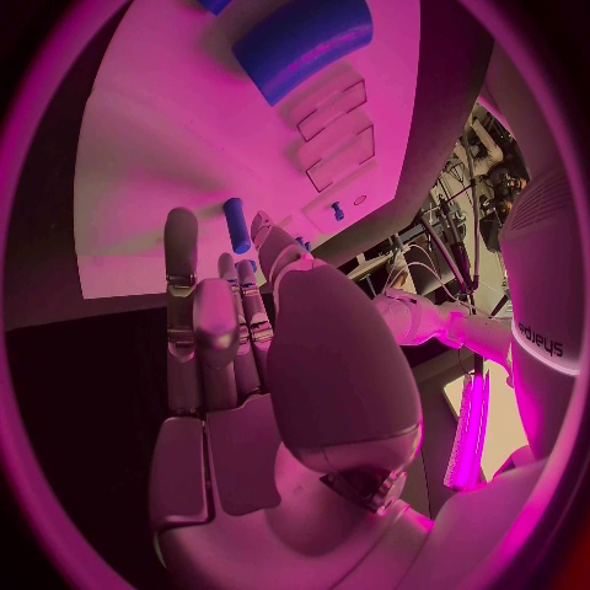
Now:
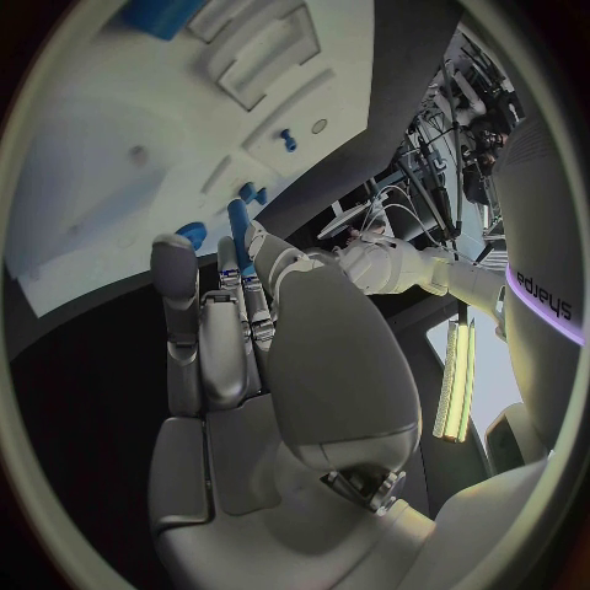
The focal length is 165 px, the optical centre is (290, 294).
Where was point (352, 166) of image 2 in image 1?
[379, 226]
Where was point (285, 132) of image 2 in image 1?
[336, 204]
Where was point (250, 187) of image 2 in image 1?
[299, 240]
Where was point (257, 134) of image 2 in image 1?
[315, 204]
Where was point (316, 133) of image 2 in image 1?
[357, 204]
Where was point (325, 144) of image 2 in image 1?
[361, 211]
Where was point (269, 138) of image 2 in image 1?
[324, 207]
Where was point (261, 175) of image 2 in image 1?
[310, 232]
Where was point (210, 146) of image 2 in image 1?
[281, 208]
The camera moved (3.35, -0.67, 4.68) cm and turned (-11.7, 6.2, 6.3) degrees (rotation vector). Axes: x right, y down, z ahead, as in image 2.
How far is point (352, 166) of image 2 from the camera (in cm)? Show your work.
In image 1: (379, 226)
Lens distortion: too large to triangulate
Depth by eye ≈ 36.4 cm
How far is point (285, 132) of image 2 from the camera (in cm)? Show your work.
In image 1: (336, 204)
Lens distortion: too large to triangulate
Depth by eye ≈ 14.7 cm
